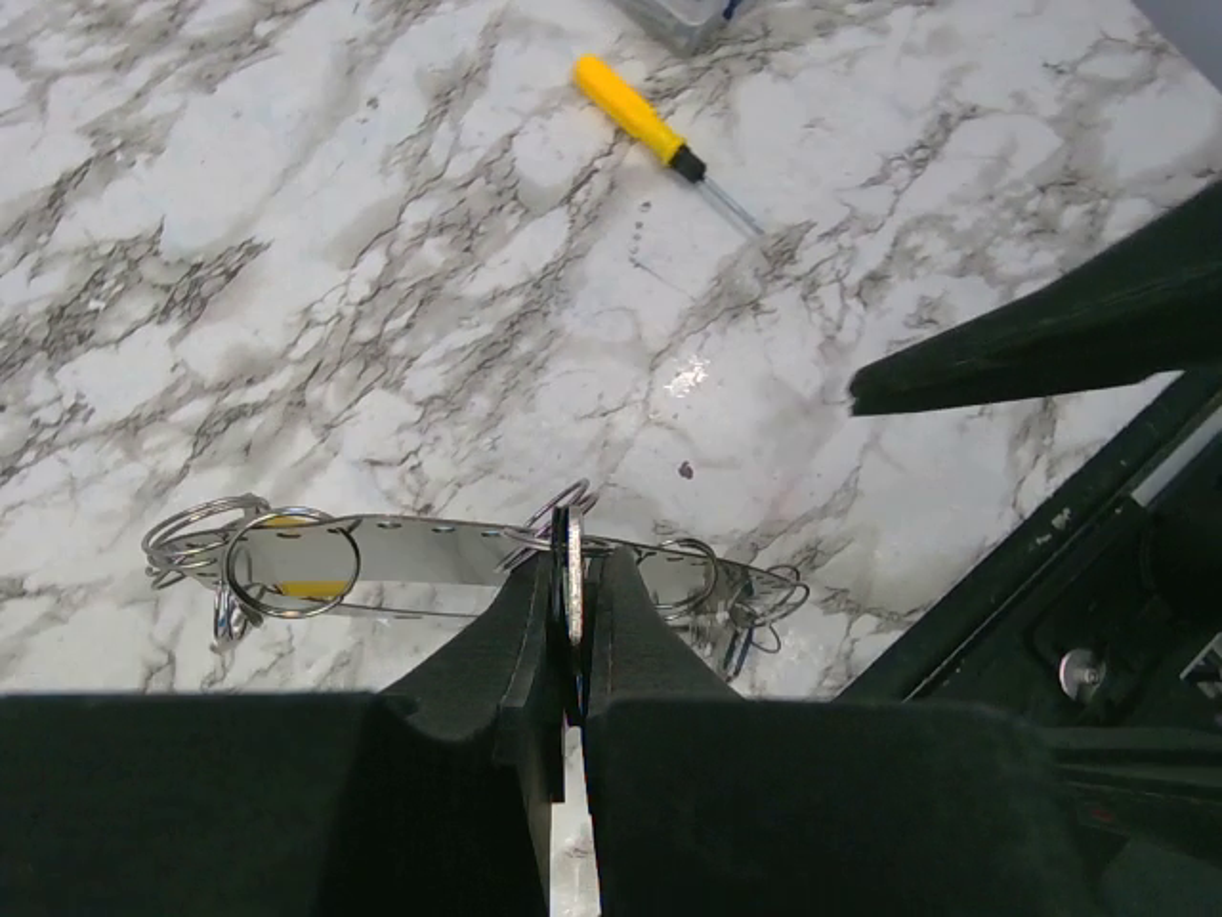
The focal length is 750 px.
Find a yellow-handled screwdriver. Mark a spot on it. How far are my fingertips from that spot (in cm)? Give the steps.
Where the fingertips would meet: at (583, 562), depth ~ 14.9 cm
Yellow-handled screwdriver: at (596, 77), depth ~ 42.8 cm
Forward = object depth - fingertip depth = 42.8 - 14.9 = 27.9 cm
Right of the fingertips ~ -0.5 cm
Down from the fingertips ~ -24.3 cm
Straight-line distance = sqrt(forward**2 + right**2 + down**2) = sqrt(27.9**2 + (-0.5)**2 + (-24.3)**2) = 37.0 cm
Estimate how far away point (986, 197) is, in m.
0.457
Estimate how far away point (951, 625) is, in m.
0.401
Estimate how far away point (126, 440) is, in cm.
37.4
